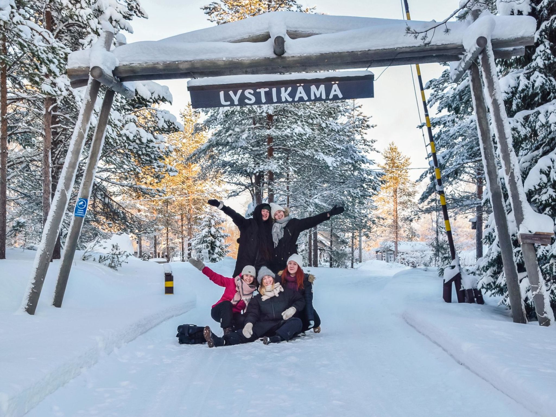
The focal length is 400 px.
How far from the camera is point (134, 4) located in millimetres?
10969

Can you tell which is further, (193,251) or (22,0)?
(193,251)

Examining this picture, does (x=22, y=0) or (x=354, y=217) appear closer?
(x=22, y=0)

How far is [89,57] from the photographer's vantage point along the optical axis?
20.9 ft

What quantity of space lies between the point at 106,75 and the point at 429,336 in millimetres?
6057

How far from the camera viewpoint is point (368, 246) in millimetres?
60469

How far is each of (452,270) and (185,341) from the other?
544 cm

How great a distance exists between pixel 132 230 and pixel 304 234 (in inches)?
454

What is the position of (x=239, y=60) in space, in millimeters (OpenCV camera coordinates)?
(-583, -2231, 6090)

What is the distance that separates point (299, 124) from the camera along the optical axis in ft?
50.2

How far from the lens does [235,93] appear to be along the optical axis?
6.35 metres

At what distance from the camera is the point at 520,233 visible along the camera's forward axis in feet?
17.5

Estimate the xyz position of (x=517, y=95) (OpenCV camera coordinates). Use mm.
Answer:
(3880, -1820, 6539)

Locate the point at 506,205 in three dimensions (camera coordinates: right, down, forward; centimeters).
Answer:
(402, -5, 710)

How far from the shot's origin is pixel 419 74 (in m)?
9.16

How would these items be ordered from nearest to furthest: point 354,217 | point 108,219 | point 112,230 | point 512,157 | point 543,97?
point 512,157, point 543,97, point 108,219, point 112,230, point 354,217

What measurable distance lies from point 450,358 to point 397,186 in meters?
41.3

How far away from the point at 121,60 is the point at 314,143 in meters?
10.7

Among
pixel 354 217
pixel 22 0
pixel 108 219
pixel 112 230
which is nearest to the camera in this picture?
pixel 22 0

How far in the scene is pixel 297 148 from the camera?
54.2 feet

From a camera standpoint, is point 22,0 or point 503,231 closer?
point 503,231

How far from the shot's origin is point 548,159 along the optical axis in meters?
6.06

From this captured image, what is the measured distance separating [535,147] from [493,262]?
6.75ft
